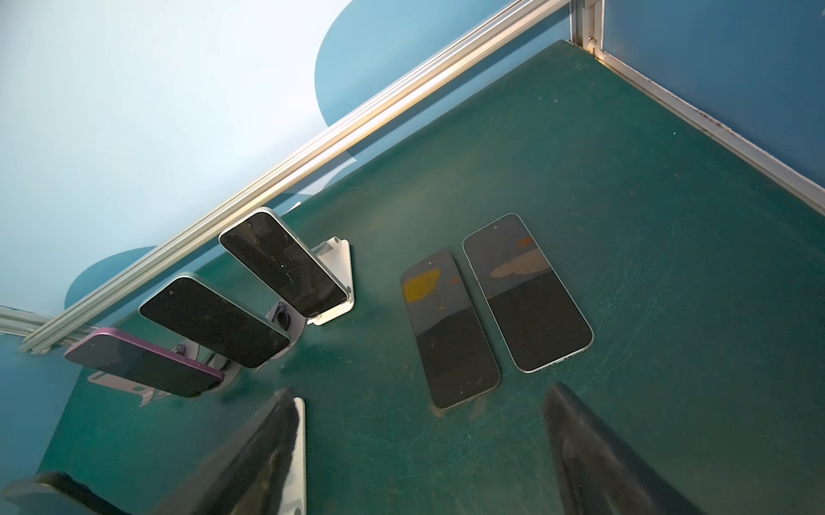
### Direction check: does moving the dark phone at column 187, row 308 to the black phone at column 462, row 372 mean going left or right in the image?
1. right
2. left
1.

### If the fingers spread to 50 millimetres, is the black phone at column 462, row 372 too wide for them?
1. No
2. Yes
2.

